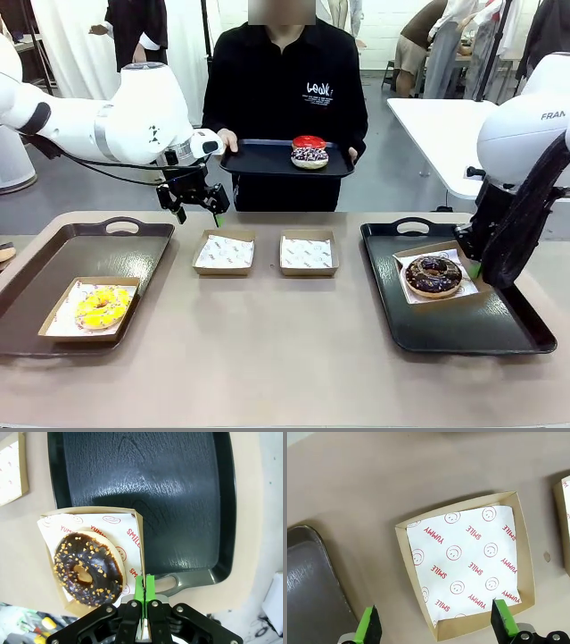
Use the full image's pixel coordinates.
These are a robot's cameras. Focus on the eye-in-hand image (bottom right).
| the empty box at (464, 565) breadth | 5.4 in. |
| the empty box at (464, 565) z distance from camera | 9.6 in. |
